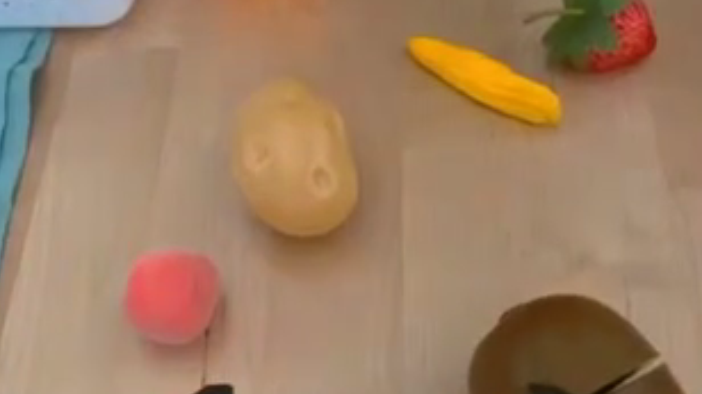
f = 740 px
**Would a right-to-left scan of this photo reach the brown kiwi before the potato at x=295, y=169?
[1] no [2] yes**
[2] yes

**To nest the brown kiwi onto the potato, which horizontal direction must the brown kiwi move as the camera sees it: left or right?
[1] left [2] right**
[1] left

